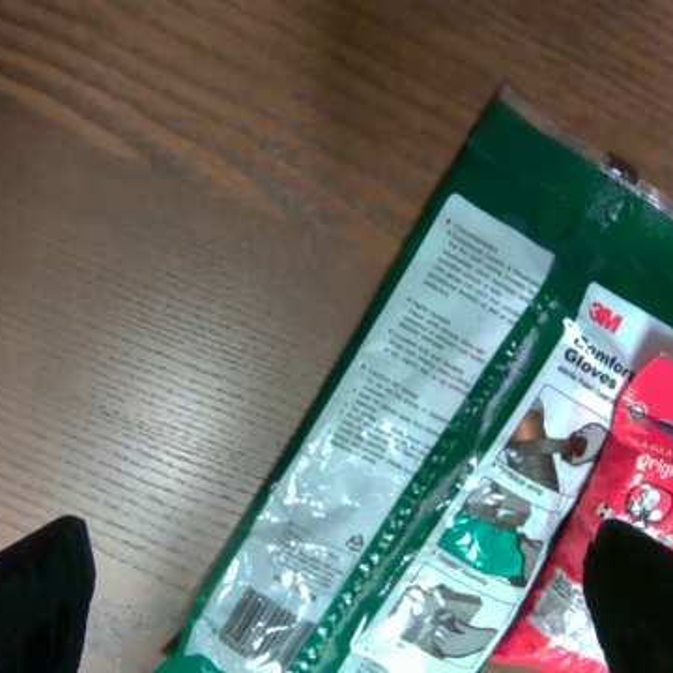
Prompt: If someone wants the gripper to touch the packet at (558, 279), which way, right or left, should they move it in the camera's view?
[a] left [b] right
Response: b

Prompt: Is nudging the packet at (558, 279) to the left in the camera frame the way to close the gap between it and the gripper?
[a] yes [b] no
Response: a

